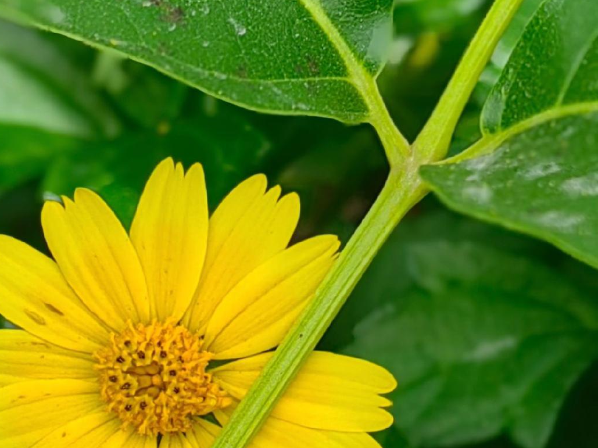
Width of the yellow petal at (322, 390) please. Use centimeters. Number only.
0.5
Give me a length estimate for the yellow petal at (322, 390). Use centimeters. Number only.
1.0
